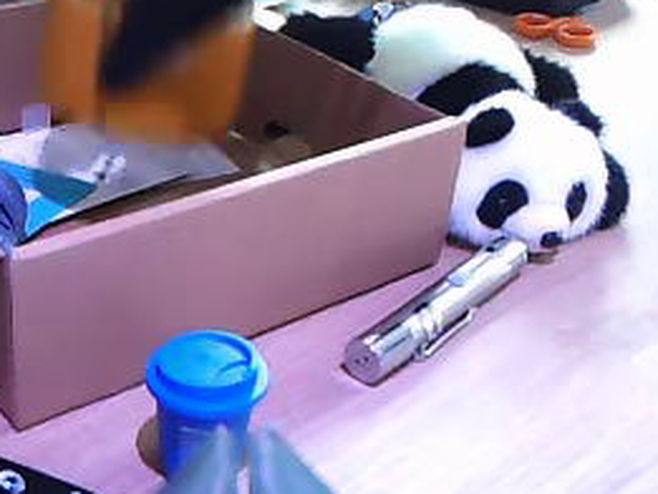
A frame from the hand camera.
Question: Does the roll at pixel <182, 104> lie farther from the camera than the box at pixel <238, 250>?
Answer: yes

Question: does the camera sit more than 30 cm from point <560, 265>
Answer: yes

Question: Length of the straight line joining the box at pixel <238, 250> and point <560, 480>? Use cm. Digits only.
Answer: 13.1

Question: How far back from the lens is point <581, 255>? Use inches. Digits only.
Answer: 20.2

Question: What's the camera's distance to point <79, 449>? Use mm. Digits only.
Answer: 362

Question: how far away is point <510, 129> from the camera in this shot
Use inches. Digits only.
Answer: 19.9

